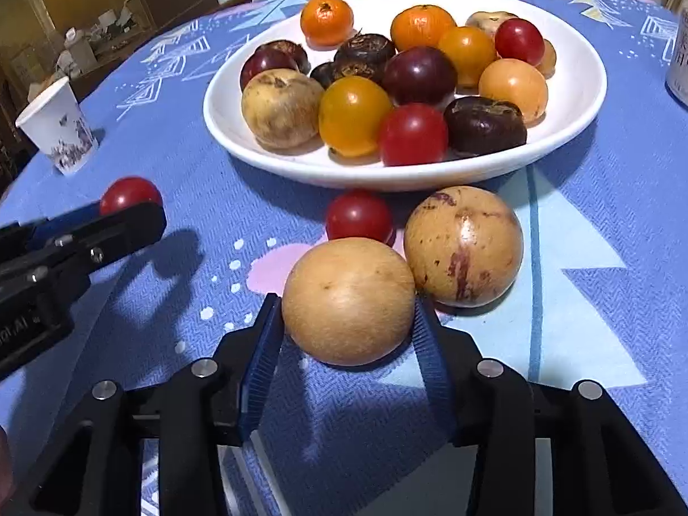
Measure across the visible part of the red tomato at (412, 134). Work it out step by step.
Actual size ≈ 2.8 cm
Edge pixels: (379, 134), (447, 134)
Size in pixels = 447 - 379 = 68 px
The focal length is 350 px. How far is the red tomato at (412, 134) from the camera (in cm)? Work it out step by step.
Distance = focal length · actual size / size in pixels = 350 · 2.8 / 68 = 14.4 cm
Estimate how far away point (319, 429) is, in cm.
10.4
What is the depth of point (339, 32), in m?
0.256
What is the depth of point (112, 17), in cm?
113.7
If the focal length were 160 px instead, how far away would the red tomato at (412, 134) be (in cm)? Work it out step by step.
Distance = focal length · actual size / size in pixels = 160 · 2.8 / 68 = 6.6 cm
